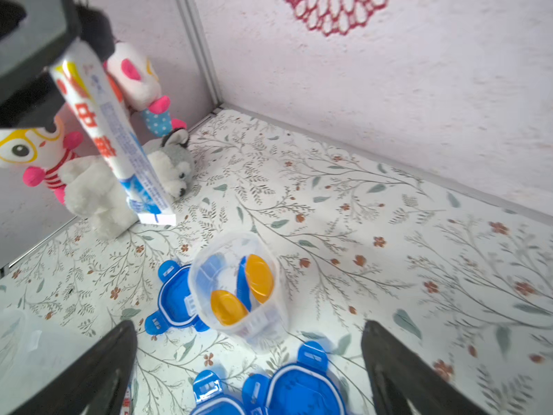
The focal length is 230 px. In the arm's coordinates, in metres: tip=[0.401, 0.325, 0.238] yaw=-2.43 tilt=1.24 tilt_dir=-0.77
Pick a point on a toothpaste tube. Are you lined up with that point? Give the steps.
Toothpaste tube: pixel (78, 74)
Spot straight below the gripper: (298, 400)
Offset right in the image ≈ -0.057 m
Offset up in the image ≈ 0.075 m
Image right, in the arm's axes = (cos(yaw), sin(yaw)) = (cos(-2.43), sin(-2.43)) = (-0.757, -0.653)
Image up, in the arm's axes = (-sin(yaw), cos(yaw)) = (0.653, -0.757)
Move = offset right · image right + offset up · image up = -0.057 · (-0.757, -0.653) + 0.075 · (0.653, -0.757) = (0.092, -0.020) m
Target = tip + move = (0.401, 0.325) + (0.092, -0.020) = (0.493, 0.305) m
Length of the move = √(0.092² + (-0.020)²) = 0.094 m
Lined up (within 0.02 m)? 0.094 ≥ 0.02, so no
